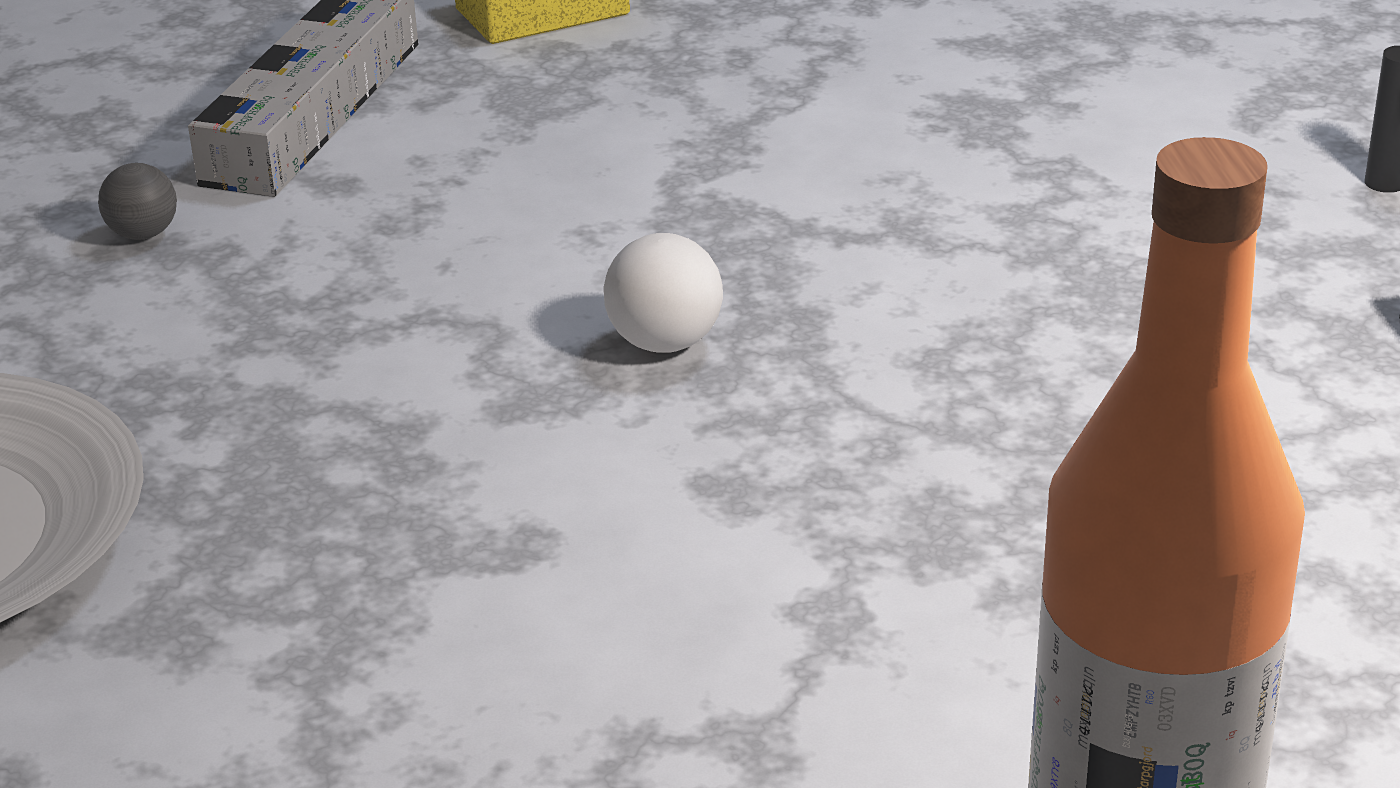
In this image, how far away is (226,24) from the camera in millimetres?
1467

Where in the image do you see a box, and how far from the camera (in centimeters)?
(300,94), 129.8 centimeters

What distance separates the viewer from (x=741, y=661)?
0.949 m

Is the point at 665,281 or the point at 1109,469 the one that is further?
the point at 665,281

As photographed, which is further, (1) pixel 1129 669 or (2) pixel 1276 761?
(2) pixel 1276 761

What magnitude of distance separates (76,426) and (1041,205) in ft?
1.663

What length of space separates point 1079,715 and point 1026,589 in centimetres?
25.2

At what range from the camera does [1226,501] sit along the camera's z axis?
684 mm

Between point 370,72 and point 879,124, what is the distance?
0.968ft

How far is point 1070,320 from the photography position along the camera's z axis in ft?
3.795

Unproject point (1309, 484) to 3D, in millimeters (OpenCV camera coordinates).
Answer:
(266, 39, 1039)

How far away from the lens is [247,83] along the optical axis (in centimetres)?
131.1

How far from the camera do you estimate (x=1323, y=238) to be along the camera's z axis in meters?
1.217

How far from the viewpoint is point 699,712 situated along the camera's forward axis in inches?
36.38

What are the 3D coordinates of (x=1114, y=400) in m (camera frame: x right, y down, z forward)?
(0.121, 0.002, 0.696)

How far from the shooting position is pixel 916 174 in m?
1.284

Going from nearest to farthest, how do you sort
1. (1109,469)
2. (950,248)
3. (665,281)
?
(1109,469) < (665,281) < (950,248)

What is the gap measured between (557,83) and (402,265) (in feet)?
0.713
